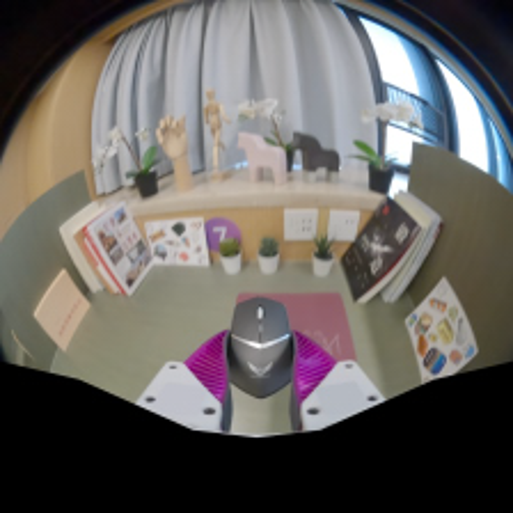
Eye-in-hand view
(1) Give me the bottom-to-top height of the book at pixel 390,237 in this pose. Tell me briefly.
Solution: It stands 8.1 inches high.
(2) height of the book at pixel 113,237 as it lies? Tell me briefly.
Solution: I'd say 9.0 inches.
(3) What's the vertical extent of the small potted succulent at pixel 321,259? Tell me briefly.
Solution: Its top is 3.9 inches up.
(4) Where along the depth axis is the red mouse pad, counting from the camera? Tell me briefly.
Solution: Its depth is about 16.5 inches.
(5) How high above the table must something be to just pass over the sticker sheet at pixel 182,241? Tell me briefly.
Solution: Its top is 5.3 inches up.
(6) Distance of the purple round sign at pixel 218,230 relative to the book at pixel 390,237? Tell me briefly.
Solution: It comes to 17.8 inches.
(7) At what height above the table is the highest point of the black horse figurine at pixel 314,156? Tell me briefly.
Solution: Its top is 13.9 inches up.
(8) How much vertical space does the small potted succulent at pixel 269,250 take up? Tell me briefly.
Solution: It's 3.7 inches tall.
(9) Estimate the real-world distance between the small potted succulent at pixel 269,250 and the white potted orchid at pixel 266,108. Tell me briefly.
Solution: ~17.3 inches
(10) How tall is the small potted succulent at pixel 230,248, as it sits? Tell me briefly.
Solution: I'd say 3.6 inches.
